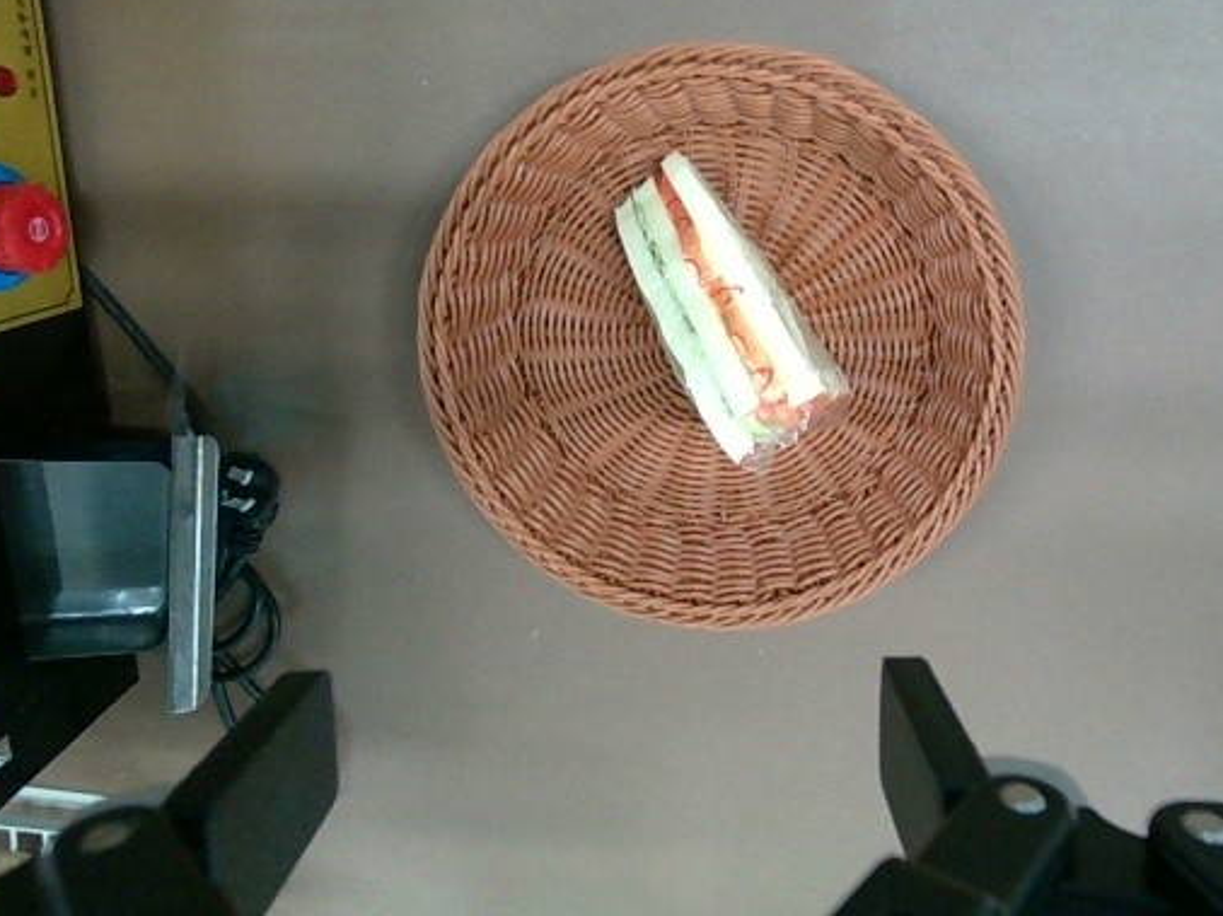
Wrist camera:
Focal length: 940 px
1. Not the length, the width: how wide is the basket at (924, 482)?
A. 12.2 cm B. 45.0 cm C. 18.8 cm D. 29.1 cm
D.
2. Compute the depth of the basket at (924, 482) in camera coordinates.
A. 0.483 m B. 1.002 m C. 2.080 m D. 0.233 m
A.
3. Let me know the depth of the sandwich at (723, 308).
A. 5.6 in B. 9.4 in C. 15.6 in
C.
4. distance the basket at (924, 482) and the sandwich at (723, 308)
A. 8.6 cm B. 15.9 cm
B.
